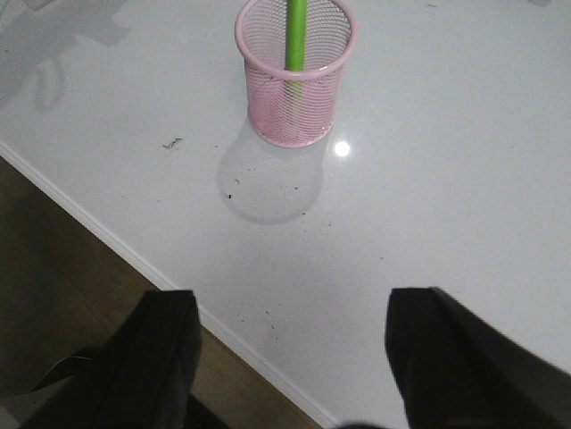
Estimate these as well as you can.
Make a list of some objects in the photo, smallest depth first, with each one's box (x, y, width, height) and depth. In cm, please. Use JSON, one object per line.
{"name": "green stick", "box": [286, 0, 21, 71], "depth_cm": 33.8}
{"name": "pink mesh cup", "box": [235, 0, 121, 147], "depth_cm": 34.5}

